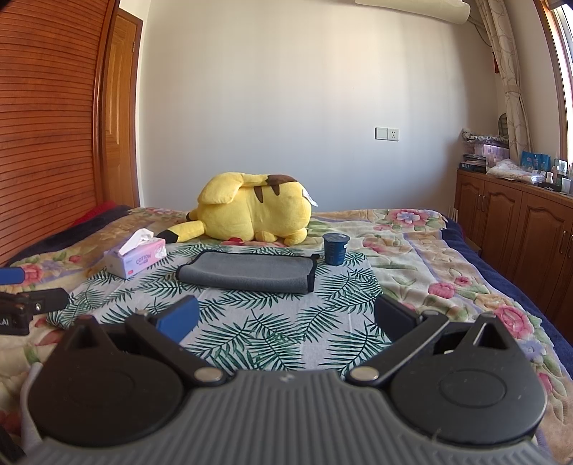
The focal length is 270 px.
| the spot at pixel (456, 68) distance to camera | 4.5 feet. |
| camera range to the spot at pixel (382, 140) | 5.4 feet. |
| the spot at pixel (305, 121) z distance from camera | 5.5 feet. |
| the spot at pixel (260, 92) distance from lens | 5.3 feet. |
| depth at the spot at pixel (316, 142) | 5.6 feet. |
| depth reading for the spot at pixel (346, 180) | 5.8 feet. |
